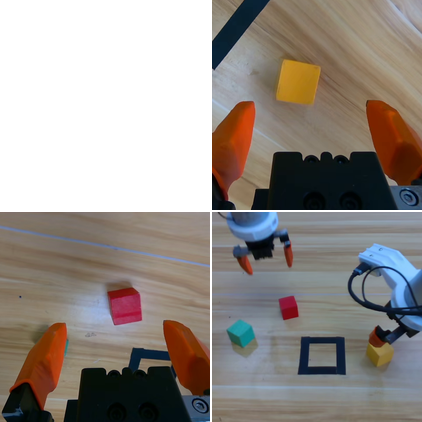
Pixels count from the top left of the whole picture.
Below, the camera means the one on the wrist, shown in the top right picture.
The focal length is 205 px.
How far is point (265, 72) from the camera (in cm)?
23.1
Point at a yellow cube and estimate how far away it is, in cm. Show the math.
Position in the image: (297, 81)
Edges: (293, 102), (301, 62)
Size in pixels = √((301 − 293)² + (102 − 62)²) = 41 px
True size ≈ 4.1 cm
Depth = focal length × true size ÷ size in pixels = 205 × 4.1 ÷ 41 = 20.5 cm
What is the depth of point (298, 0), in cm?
22.1
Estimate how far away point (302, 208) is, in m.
0.062
